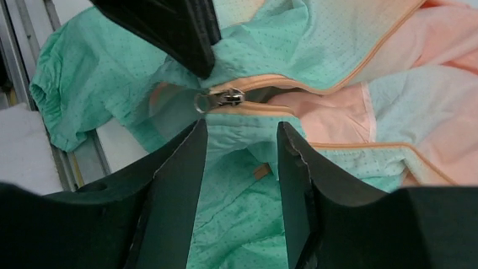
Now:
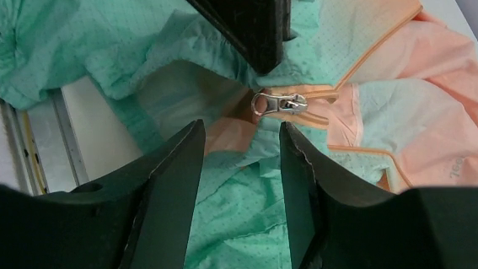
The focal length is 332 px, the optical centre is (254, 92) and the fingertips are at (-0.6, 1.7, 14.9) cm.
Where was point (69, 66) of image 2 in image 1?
[99, 110]
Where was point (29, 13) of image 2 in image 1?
[67, 74]
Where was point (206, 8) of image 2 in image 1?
[148, 34]
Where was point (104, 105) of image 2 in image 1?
[130, 136]
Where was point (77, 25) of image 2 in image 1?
[99, 76]
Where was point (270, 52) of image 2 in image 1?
[200, 57]
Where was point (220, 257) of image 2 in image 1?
[236, 259]
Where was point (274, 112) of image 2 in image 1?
[216, 108]
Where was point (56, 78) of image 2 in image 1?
[89, 121]
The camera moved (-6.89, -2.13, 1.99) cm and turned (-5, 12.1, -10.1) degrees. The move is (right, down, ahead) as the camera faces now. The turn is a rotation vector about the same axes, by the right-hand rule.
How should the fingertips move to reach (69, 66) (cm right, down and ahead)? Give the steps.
Same point in image 1: (99, 110)
Lens distortion: small
With the camera's turn undone = (99, 110) rotated by (5, -12.1, 10.1) degrees = (4, 43)
Shift in x = 4 - 69 = -65 px
Pixels from centre = 4 - 254 = -250 px
Depth = (focal length * move right - pixels from centre * move ahead) / shift = (332 * (-6.89) - (-250) * 1.99) / (-65) = (-2287.48 - (-497.5)) / (-65) = -1789.98 / (-65) = 27.5 cm
Right of the camera: about -15.6 cm
Down from the camera: about -2.2 cm
Offset = (right, down, depth) - fingertips = (-15.6, -2.2, 27.5) - (-0.6, 1.7, 14.9) = (-15.0, -3.9, 12.6) cm
Between the fingers? no
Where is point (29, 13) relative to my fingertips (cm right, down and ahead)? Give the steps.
Same point in image 1: (67, 74)
Lens distortion: small
With the camera's turn undone = (67, 74) rotated by (5, -12.1, 10.1) degrees = (-33, -6)
Shift in x = -33 - 29 = -62 px
Pixels from centre = -33 - 254 = -287 px
Depth = (focal length * move right - pixels from centre * move ahead) / shift = (332 * (-6.89) - (-287) * 1.99) / (-62) = (-2287.48 - (-571.13)) / (-62) = -1716.35 / (-62) = 27.7 cm
Right of the camera: about -19.1 cm
Down from the camera: about -6.7 cm
Offset = (right, down, depth) - fingertips = (-19.1, -6.7, 27.7) - (-0.6, 1.7, 14.9) = (-18.5, -8.4, 12.8) cm
Between the fingers? no
